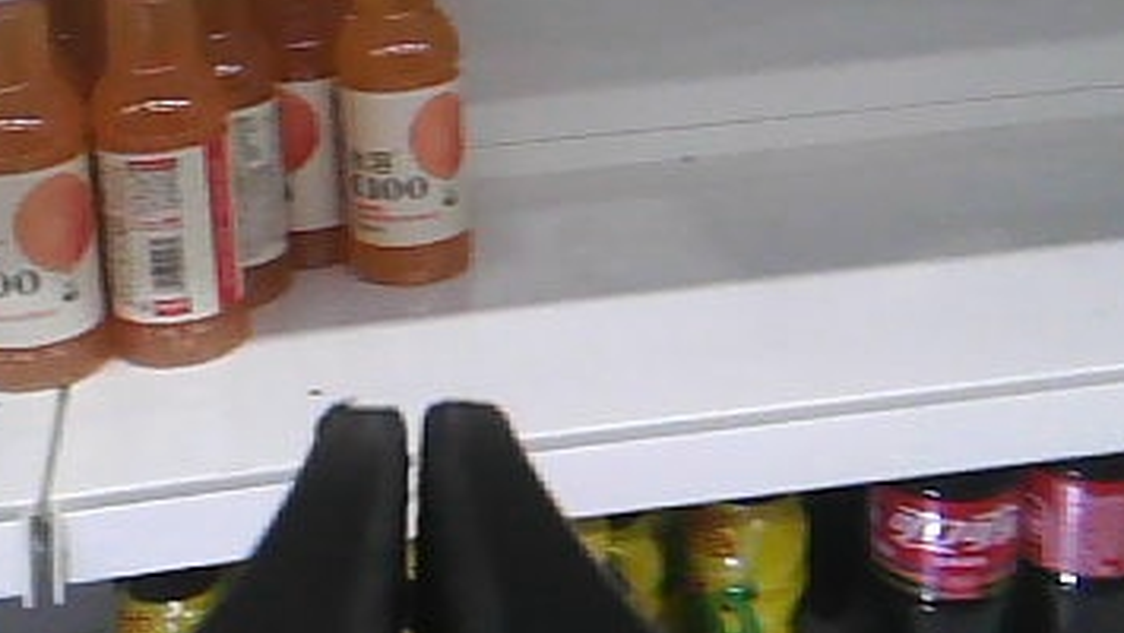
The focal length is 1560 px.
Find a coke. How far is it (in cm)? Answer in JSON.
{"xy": [938, 533], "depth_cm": 82.5}
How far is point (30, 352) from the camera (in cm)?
70.6
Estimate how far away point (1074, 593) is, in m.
0.847
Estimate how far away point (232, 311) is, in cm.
73.4
